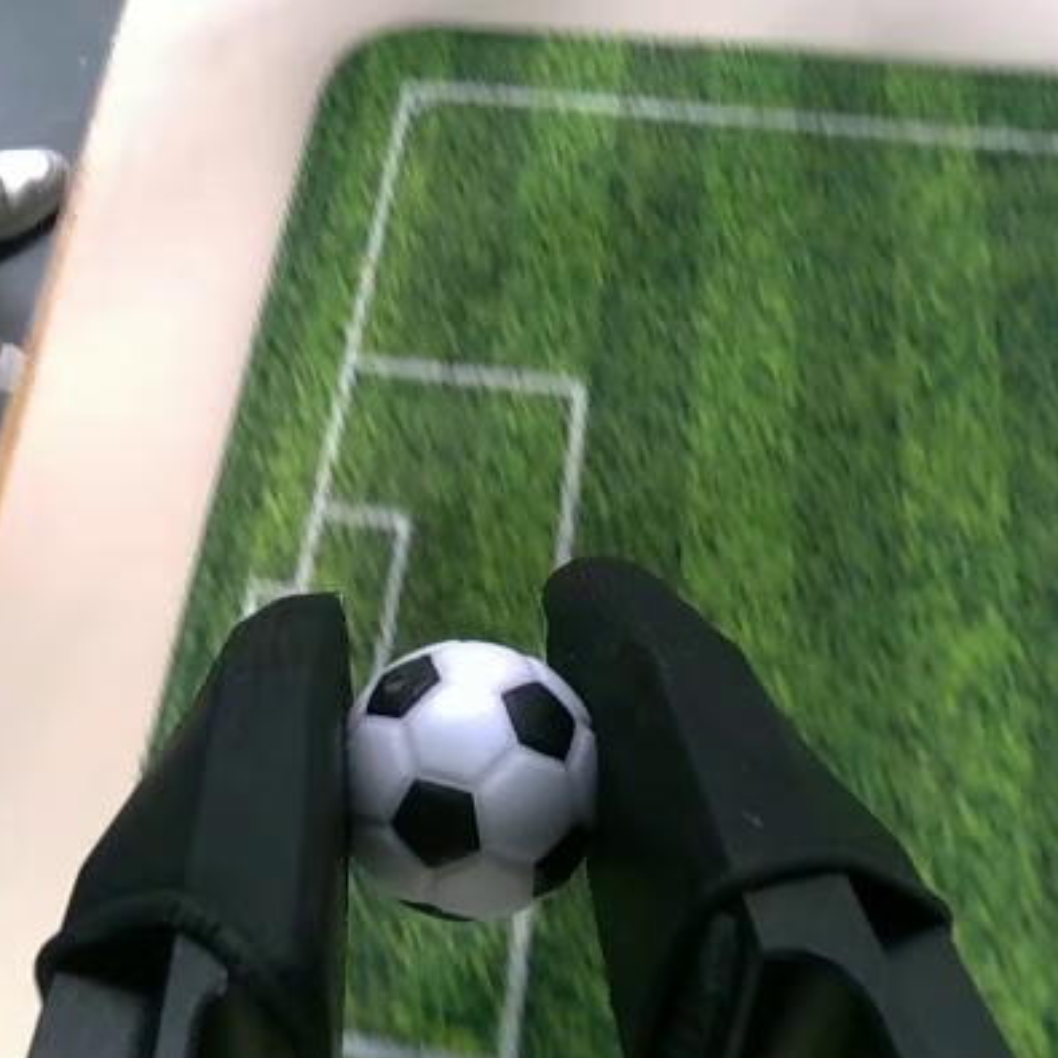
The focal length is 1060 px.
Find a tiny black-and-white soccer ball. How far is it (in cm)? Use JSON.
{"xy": [470, 778], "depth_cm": 7.7}
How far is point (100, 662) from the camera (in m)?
0.135
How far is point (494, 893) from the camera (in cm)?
7.9
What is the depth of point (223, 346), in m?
0.155
